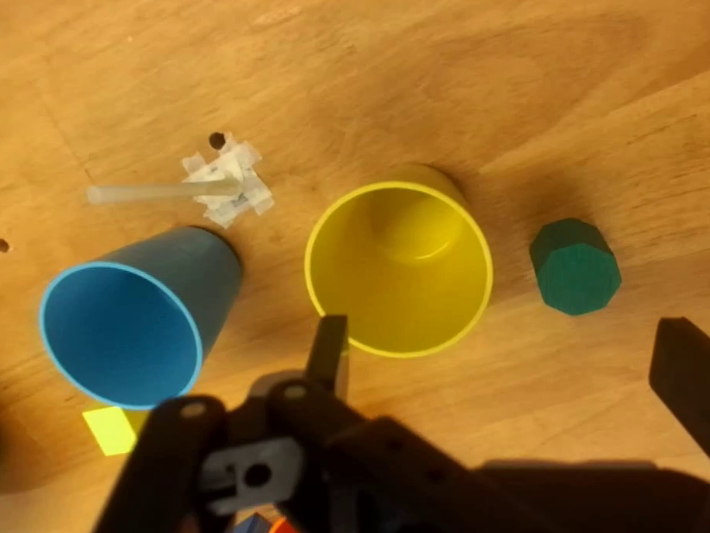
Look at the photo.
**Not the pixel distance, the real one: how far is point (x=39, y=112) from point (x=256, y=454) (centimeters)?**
28.8

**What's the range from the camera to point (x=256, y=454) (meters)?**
0.113

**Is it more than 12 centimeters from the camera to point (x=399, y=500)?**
Nope

